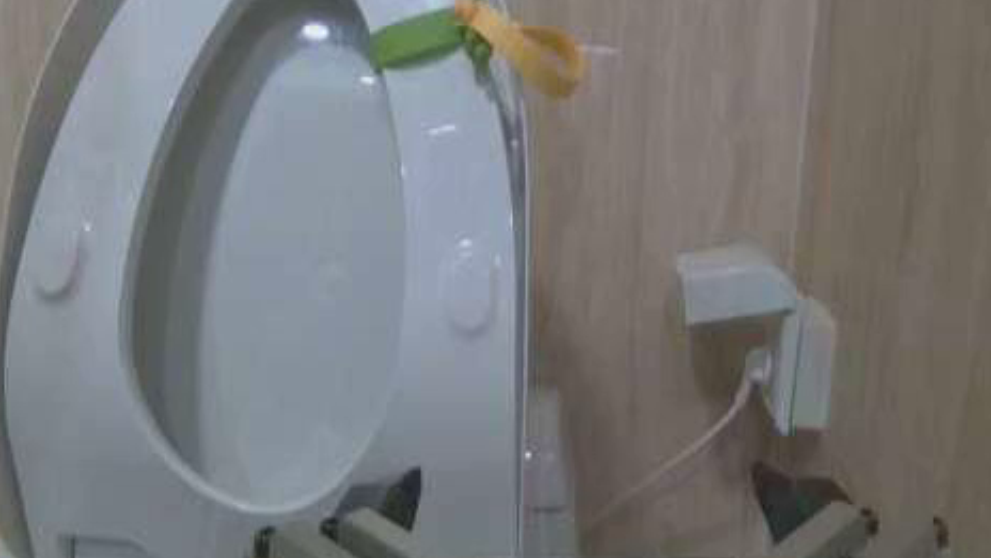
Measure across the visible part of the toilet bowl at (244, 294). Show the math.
True size ≈ 37.6 cm
Edges: (2, 287), (525, 303)
Apparent size = √((525 − 2)² + (303 − 287)²) = 523 px
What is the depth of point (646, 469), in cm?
86.2
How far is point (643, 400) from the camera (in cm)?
85.7
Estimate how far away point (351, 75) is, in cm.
55.2
